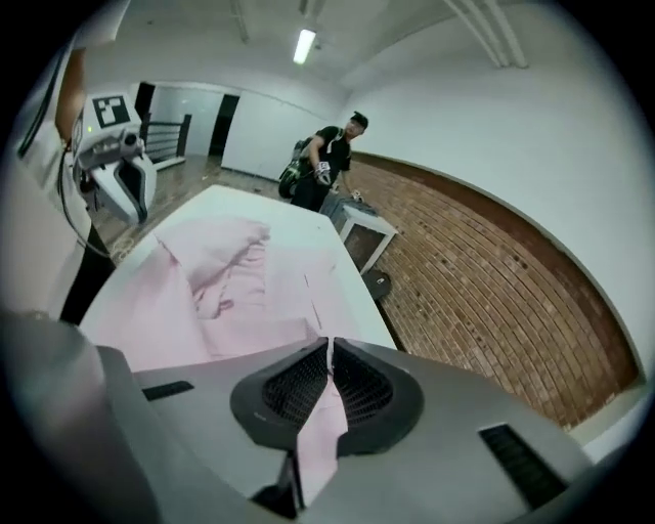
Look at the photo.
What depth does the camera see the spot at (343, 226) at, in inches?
50.5 in
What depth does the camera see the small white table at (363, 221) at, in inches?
49.9 in
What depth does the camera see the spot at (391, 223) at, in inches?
61.5 in
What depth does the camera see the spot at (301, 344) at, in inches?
3.8 in
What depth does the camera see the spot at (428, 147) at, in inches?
42.0 in
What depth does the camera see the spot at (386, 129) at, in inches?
61.1 in
